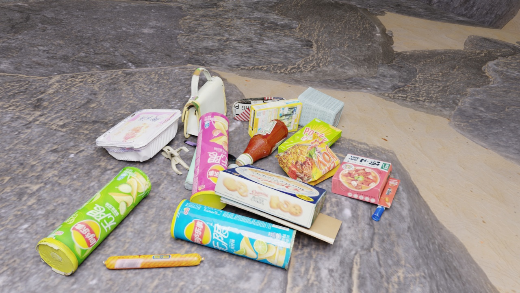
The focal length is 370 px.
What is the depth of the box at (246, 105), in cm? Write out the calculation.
Opposite edges: (232, 105), (283, 100)
Real span ≈ 14.2 cm
Span in pixels = √((283 - 232)² + (105 - 100)²) = 51 px
Depth = focal length × real span / span in pixels = 370 × 14.2 / 51 = 103.0 cm
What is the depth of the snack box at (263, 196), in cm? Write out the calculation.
Opposite edges: (219, 173), (320, 210)
Real span ≈ 20.8 cm
Span in pixels = √((320 - 219)² + (210 - 173)²) = 108 px
Depth = focal length × real span / span in pixels = 370 × 20.8 / 108 = 71.3 cm
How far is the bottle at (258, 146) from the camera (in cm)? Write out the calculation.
Opposite edges: (231, 168), (279, 119)
Real span ≈ 16.2 cm
Span in pixels = √((279 - 231)² + (168 - 119)²) = 69 px
Depth = focal length × real span / span in pixels = 370 × 16.2 / 69 = 86.9 cm
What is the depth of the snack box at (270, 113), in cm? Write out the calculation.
Opposite edges: (249, 120), (301, 113)
Real span ≈ 13.8 cm
Span in pixels = √((301 - 249)² + (120 - 113)²) = 52 px
Depth = focal length × real span / span in pixels = 370 × 13.8 / 52 = 98.2 cm
